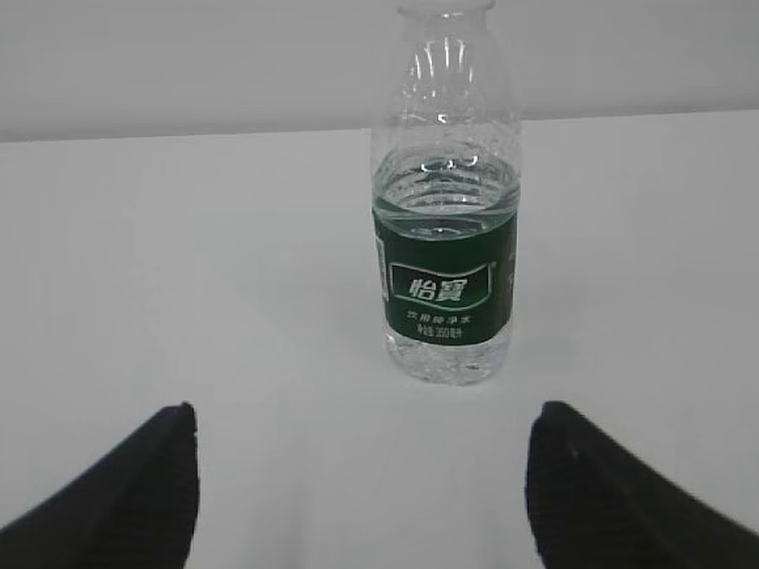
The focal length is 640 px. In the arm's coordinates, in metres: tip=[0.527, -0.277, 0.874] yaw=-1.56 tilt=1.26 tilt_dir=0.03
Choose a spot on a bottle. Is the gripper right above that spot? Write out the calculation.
Bottle: at (446, 127)
Spot straight below the gripper: below the image
Gap right in the image ~ 0.034 m
Gap up in the image ~ 0.138 m
Image right, in the arm's axes = (cos(yaw), sin(yaw)) = (cos(-1.56), sin(-1.56)) = (0.011, -1.000)
Image up, in the arm's axes = (-sin(yaw), cos(yaw)) = (1.000, 0.011)
Move = gap right * image right + gap up * image up = 0.034 * (0.011, -1.000) + 0.138 * (1.000, 0.011) = (0.138, -0.032) m
Goal = tip + move = (0.527, -0.277) + (0.138, -0.032) = (0.665, -0.309) m
Length of the move = sqrt(0.138**2 + (-0.032)**2) = 0.142 m
Lined up (within 0.02 m)? 0.142 >= 0.02, so no
